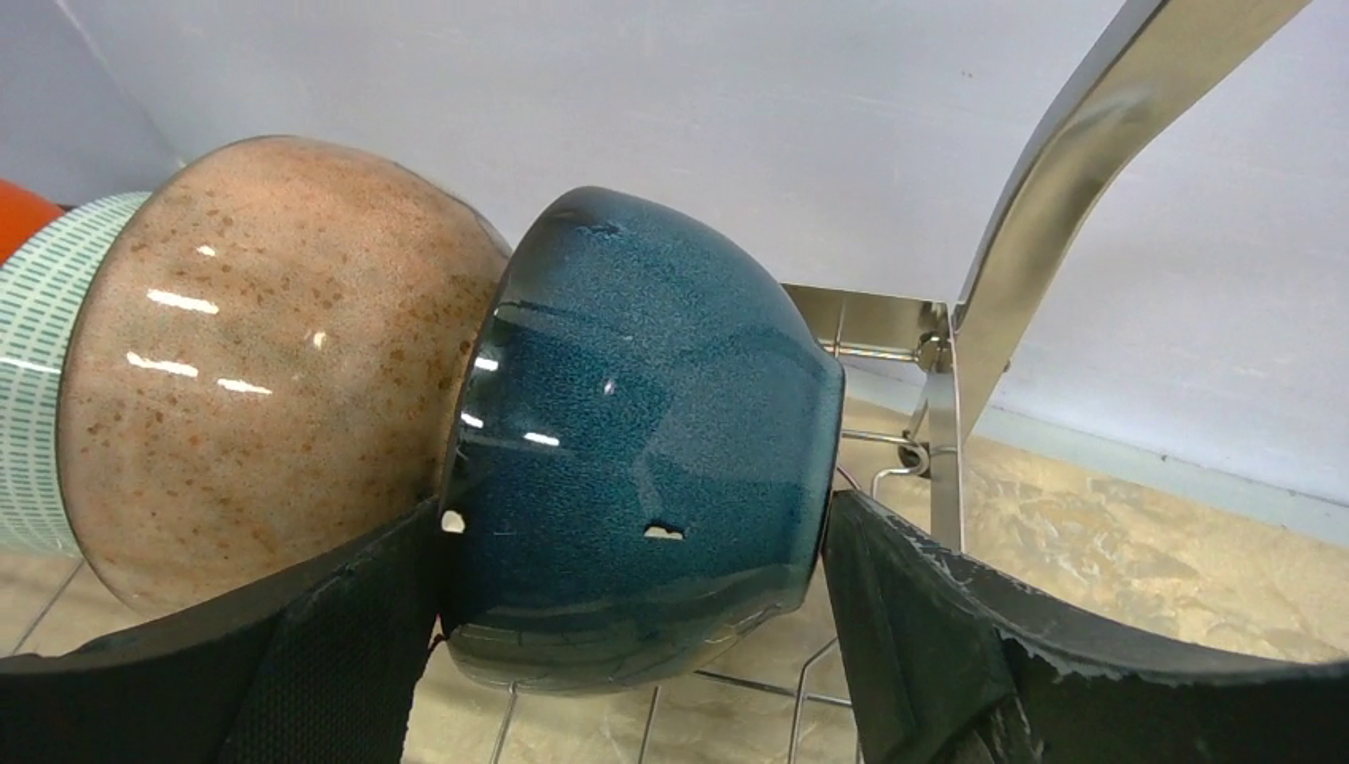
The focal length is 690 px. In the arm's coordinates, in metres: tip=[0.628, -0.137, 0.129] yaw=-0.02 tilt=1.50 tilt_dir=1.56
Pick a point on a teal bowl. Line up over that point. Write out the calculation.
Teal bowl: pixel (637, 430)
Spot straight below the gripper: (648, 504)
Offset right in the image ≈ 0.001 m
Offset up in the image ≈ -0.006 m, after correcting for the viewing angle (in raw pixels, the point is above the landing spot)
Image right, in the arm's axes = (cos(yaw), sin(yaw)) = (cos(-0.02), sin(-0.02)) = (1.000, -0.020)
Image up, in the arm's axes = (-sin(yaw), cos(yaw)) = (0.020, 1.000)
Move = offset right * image right + offset up * image up = 0.001 * (1.000, -0.020) + (-0.006) * (0.020, 1.000) = (0.001, -0.006) m
New position = tip + move = (0.628, -0.137) + (0.001, -0.006) = (0.629, -0.143) m
Distance to move = sqrt(0.001^2 + (-0.006)^2) = 0.006 m
Lined up to begin with (within 0.02 m)? 0.006 < 0.02, so yes
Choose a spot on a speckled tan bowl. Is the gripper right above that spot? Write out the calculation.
Speckled tan bowl: pixel (271, 350)
Spot straight below the gripper: (648, 504)
Offset right in the image ≈ -0.067 m
Offset up in the image ≈ 0.012 m
Image right, in the arm's axes = (cos(yaw), sin(yaw)) = (cos(-0.02), sin(-0.02)) = (1.000, -0.020)
Image up, in the arm's axes = (-sin(yaw), cos(yaw)) = (0.020, 1.000)
Move = offset right * image right + offset up * image up = -0.067 * (1.000, -0.020) + 0.012 * (0.020, 1.000) = (-0.067, 0.013) m
New position = tip + move = (0.628, -0.137) + (-0.067, 0.013) = (0.561, -0.124) m
Distance to move = sqrt((-0.067)^2 + 0.013^2) = 0.068 m
Lined up (within 0.02 m)? 0.068 >= 0.02, so no
